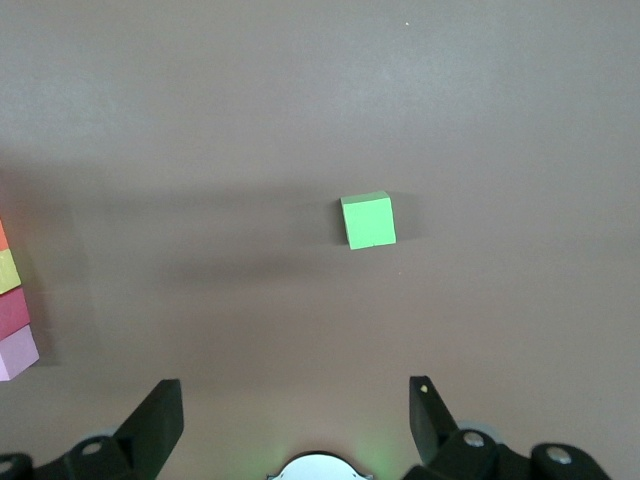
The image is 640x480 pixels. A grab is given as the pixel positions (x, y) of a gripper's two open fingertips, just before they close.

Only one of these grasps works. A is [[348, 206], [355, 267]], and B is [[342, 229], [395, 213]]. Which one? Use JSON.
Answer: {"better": "B", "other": "finger_hits_object"}

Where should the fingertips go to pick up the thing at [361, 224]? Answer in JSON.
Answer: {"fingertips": [[338, 223], [398, 213]]}

